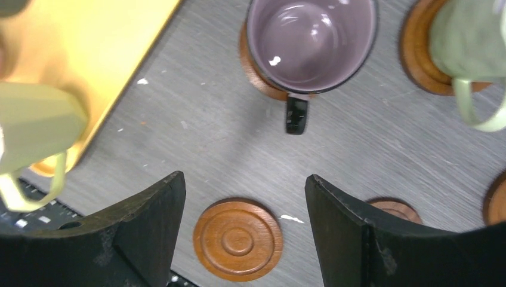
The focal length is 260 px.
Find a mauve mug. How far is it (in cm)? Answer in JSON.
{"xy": [309, 36], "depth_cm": 25.4}
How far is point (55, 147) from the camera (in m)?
0.245
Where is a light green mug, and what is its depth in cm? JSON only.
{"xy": [43, 116], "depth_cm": 22.6}
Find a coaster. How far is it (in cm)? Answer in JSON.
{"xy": [237, 238], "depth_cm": 31.4}
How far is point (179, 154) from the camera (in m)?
0.301
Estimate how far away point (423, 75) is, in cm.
25.1
